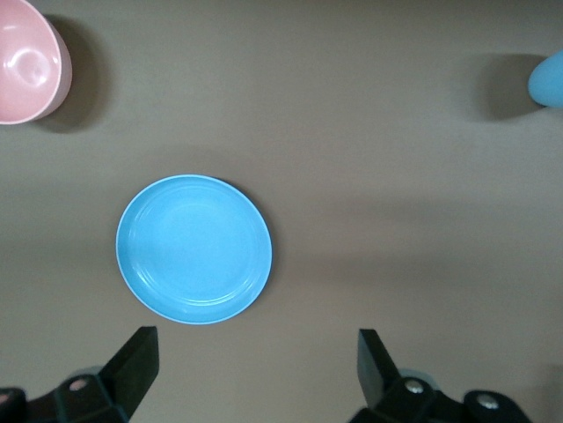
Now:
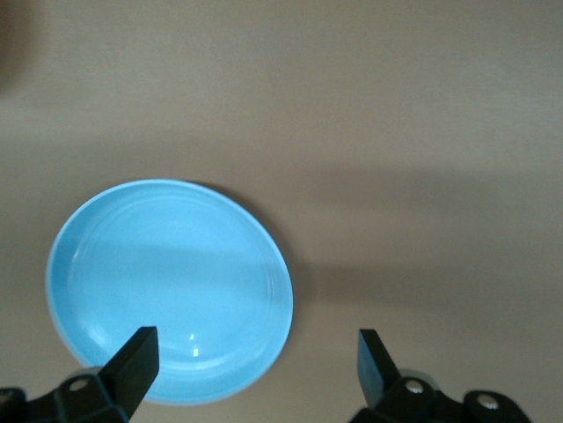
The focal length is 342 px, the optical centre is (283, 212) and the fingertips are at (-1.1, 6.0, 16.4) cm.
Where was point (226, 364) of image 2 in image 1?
[228, 298]
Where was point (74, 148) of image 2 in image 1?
[132, 158]
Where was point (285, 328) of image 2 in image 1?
[266, 273]
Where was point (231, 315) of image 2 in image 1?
[231, 267]
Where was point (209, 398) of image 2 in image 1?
[216, 321]
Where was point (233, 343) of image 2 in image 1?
[233, 285]
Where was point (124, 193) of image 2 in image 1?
[165, 184]
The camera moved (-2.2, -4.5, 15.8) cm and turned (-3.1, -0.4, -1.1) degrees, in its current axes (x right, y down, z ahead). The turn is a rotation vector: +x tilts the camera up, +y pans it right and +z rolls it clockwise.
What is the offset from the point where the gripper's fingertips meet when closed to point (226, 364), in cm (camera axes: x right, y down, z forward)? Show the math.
Same point in image 1: (228, 298)
Lens distortion: small
Without the rotation = (228, 298) rotated by (3.1, 0.4, 1.1) degrees = (230, 277)
Shift in y = 277 - 364 = -87 px
Pixels from centre = 277 - 212 = 65 px
Depth = (focal length × move down - pixels from centre × move ahead) / shift = (342 × (-4.5) - 65 × 15.8) / (-87) = (-1539 - 1027) / (-87) = -2566 / (-87) = 29.5 cm
Right of the camera = (x - centre x) × depth / focal length = (226 - 283) × 29.5 / 342 = -4.9 cm
Down from the camera = (y - centre y) × depth / focal length = (364 - 212) × 29.5 / 342 = 13.1 cm
Offset = (right, down, depth) - fingertips = (-4.9, 13.1, 29.5) - (-1.1, 6.0, 16.4) = (-3.8, 7.1, 13.1) cm
If I closed now, would that point be between the fingertips? no
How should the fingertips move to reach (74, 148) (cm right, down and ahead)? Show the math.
Same point in image 1: (132, 158)
Lens distortion: small
Without the rotation = (132, 158) rotated by (3.1, 0.4, 1.1) degrees = (135, 136)
Shift in x = 135 - 74 = 61 px
Pixels from centre = 135 - 283 = -148 px
Depth = (focal length × move right - pixels from centre × move ahead) / shift = (342 × (-2.2) - (-148) × 15.8) / 61 = (-752.4 - (-2338.4)) / 61 = 1586 / 61 = 26.0 cm
Right of the camera ≈ -16.1 cm
Down from the camera ≈ -5.0 cm
Offset = (right, down, depth) - fingertips = (-16.1, -5.0, 26.0) - (-1.1, 6.0, 16.4) = (-15.0, -11.0, 9.6) cm
If I closed now, would that point be between the fingertips? no
